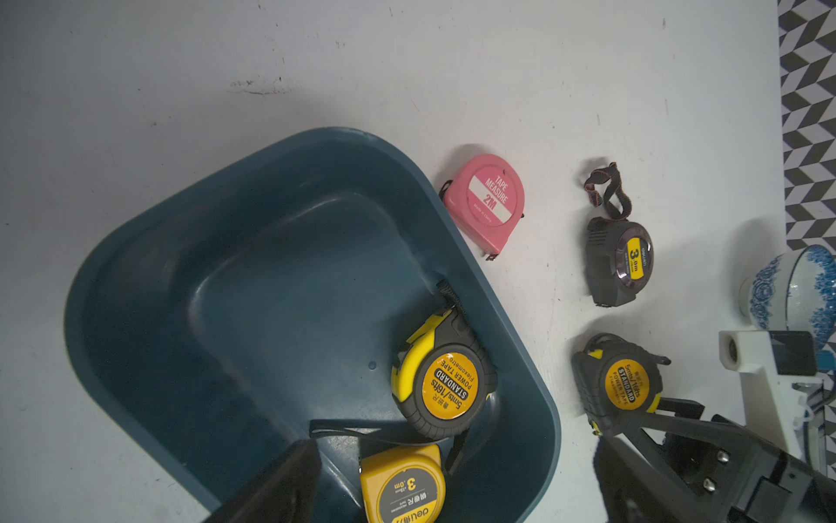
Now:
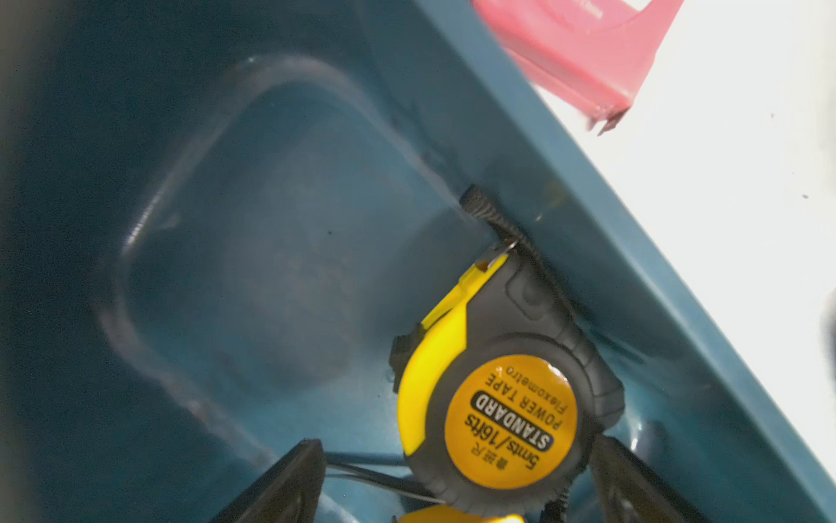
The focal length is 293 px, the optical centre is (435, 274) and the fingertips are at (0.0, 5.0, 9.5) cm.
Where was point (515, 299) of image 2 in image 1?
[454, 328]
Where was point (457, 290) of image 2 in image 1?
[425, 325]
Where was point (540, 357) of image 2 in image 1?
[463, 354]
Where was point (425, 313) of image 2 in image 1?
[407, 337]
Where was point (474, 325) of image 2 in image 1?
[437, 338]
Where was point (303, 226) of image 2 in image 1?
[338, 276]
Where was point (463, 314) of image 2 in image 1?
[433, 333]
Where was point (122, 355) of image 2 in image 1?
[196, 335]
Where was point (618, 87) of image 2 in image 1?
[494, 246]
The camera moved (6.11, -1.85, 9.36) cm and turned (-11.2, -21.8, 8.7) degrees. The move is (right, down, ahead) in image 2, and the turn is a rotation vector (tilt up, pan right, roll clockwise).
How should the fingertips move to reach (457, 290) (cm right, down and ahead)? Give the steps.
Match in image 1: (425, 325)
Lens distortion: small
Corrected for the turn = (425, 325) rotated by (11.2, 21.8, -8.7) degrees = (544, 260)
Shift in x = 544 - 457 = 87 px
Pixels from centre = 544 - 435 = 109 px
Depth = (focal length * move right - pixels from centre * move ahead) / shift = (293 * 6.11 - 109 * 9.36) / 87 = (1790.23 - 1020.24) / 87 = 769.99 / 87 = 8.9 cm
Right of the camera = (x - centre x) * depth / focal length = (457 - 435) * 8.9 / 293 = 0.7 cm
Down from the camera = (y - centre y) * depth / focal length = (290 - 274) * 8.9 / 293 = 0.5 cm
Offset = (right, down, depth) - fingertips = (0.7, 0.5, 8.9) - (0.0, 5.0, 9.5) = (0.7, -4.5, -0.6) cm
Is that point where the fingertips would close? no
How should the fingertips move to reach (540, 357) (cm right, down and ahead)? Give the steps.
Match in image 1: (463, 354)
Lens distortion: small, but non-square pixels can throw off triangulation
Estimated depth ~ 8.2 cm
Right of the camera ~ 2.9 cm
Down from the camera ~ 2.1 cm
Offset = (right, down, depth) - fingertips = (2.9, 2.1, 8.2) - (0.0, 5.0, 9.5) = (2.9, -2.9, -1.3) cm
Is that point where the fingertips would close? no
